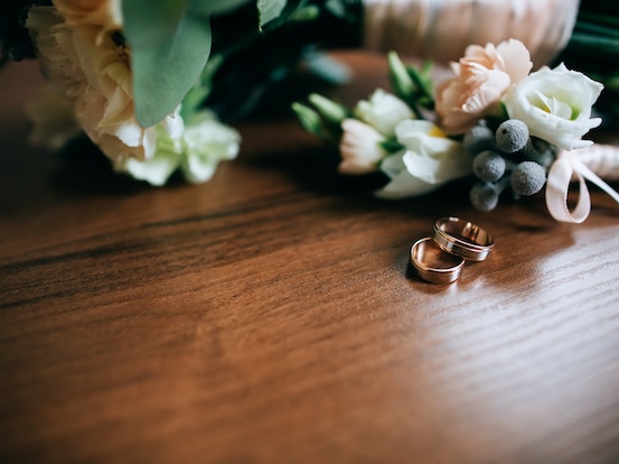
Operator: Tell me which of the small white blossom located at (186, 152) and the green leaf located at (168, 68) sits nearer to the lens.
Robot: the green leaf
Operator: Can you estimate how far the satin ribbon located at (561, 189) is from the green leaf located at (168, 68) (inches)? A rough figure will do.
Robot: 5 inches
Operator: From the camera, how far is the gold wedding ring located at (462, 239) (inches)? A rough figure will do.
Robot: 12 inches
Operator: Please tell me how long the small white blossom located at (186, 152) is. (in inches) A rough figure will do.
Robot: 2 inches
